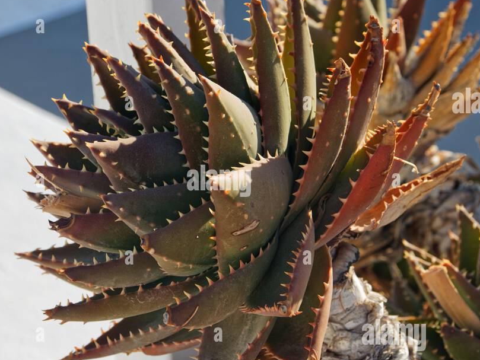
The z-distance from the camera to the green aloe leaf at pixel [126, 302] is 0.669 m.
